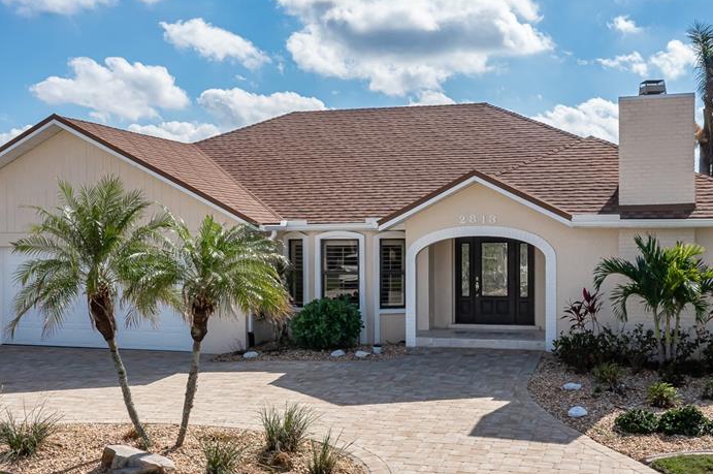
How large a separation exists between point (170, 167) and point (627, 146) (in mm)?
10105

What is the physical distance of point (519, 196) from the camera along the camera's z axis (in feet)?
51.8

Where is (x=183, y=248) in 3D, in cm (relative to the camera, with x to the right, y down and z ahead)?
(-199, 13, 865)

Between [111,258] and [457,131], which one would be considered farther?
[457,131]

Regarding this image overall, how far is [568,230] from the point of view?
51.7 ft

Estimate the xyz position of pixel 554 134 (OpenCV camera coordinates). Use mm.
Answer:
(5324, -2740, 20530)

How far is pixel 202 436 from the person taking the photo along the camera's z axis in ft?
31.7

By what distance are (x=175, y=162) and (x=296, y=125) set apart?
230 inches

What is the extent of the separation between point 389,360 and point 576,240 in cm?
461

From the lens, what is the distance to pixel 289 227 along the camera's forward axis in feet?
58.2

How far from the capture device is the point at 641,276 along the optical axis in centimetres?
1315

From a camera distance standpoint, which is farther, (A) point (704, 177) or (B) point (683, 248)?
(A) point (704, 177)

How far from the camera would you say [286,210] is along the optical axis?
18.8 metres

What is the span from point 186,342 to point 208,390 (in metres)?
4.59

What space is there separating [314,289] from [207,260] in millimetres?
9367

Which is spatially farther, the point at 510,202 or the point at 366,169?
the point at 366,169

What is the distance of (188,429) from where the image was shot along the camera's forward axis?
10.1 meters

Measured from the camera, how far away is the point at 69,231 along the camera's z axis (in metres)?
8.65

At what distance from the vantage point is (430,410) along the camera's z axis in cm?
1099

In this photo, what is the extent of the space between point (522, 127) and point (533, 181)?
4014 millimetres

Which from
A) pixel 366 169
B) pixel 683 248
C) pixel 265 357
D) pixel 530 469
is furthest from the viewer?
pixel 366 169

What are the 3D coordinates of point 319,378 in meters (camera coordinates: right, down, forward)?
(-0.67, 2.55, 13.58)

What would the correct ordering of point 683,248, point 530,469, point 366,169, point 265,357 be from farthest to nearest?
point 366,169, point 265,357, point 683,248, point 530,469
